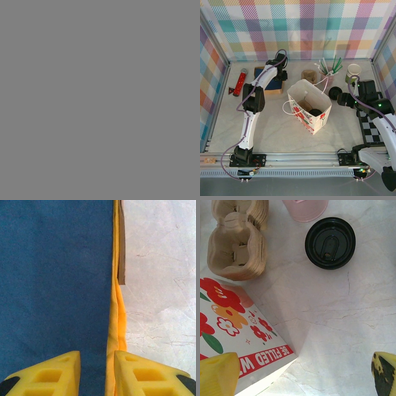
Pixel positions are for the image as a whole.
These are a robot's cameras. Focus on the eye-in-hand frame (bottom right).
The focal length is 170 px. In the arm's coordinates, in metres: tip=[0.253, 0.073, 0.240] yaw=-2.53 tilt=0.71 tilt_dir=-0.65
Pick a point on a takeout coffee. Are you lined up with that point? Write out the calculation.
Takeout coffee: pixel (330, 242)
Spot straight below the gripper: (336, 341)
Gap right in the image ≈ 0.000 m
Gap up in the image ≈ 0.182 m
Image right, in the arm's axes = (cos(yaw), sin(yaw)) = (cos(-2.53), sin(-2.53)) = (-0.819, -0.574)
Image up, in the arm's axes = (-sin(yaw), cos(yaw)) = (0.574, -0.819)
Move = gap right · image right + gap up · image up = 0.000 · (-0.819, -0.574) + 0.182 · (0.574, -0.819) = (0.104, -0.149) m
New position = tip + move = (0.253, 0.073) + (0.104, -0.149) = (0.357, -0.076) m
Length of the move = √(0.104² + (-0.149)²) = 0.182 m
Lined up (within 0.02 m)? 0.182 ≥ 0.02, so no
